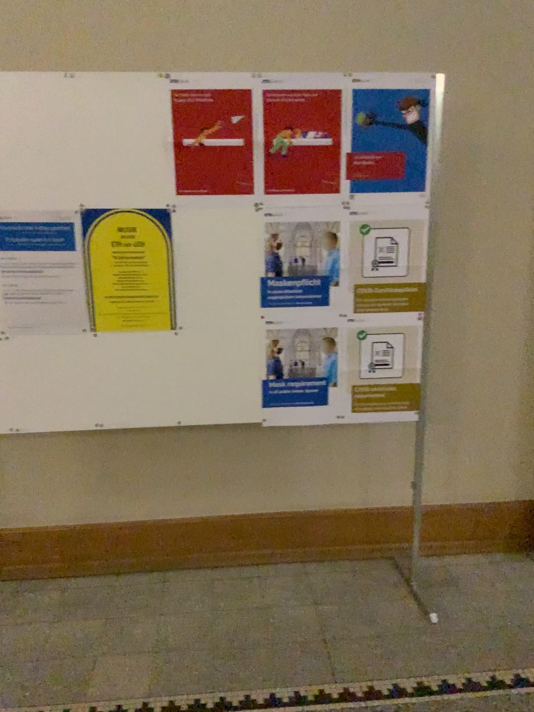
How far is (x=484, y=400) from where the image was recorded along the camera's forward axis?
256 cm

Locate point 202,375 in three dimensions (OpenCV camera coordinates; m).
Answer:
(-0.23, 0.07, 2.14)

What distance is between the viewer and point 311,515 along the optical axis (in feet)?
8.53

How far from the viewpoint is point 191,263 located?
2.04m

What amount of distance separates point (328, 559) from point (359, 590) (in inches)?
9.1

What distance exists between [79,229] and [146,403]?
2.13 feet

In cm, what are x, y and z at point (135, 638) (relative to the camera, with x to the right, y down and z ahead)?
(-47, 101, 214)

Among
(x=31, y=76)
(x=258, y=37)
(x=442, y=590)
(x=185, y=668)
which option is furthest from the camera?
(x=442, y=590)

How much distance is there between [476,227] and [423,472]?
1072 mm

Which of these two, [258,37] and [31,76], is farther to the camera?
[258,37]

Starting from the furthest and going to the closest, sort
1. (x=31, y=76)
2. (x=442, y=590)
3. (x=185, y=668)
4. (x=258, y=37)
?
(x=442, y=590) > (x=258, y=37) > (x=185, y=668) > (x=31, y=76)

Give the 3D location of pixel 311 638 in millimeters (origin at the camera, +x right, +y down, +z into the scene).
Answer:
(158, 1006, 2126)

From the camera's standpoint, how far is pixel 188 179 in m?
1.96

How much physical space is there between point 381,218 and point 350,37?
72 centimetres

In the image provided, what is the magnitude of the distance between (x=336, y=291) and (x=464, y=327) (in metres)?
0.70

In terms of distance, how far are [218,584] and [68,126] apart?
1816 mm

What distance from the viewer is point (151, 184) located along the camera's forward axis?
1965 millimetres

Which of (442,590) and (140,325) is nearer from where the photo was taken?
(140,325)

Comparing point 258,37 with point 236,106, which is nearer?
point 236,106

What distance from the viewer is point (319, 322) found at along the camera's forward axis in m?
2.13

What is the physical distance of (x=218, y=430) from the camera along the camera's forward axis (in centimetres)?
249

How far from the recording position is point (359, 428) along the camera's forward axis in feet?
8.20

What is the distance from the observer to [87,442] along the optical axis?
2.45m
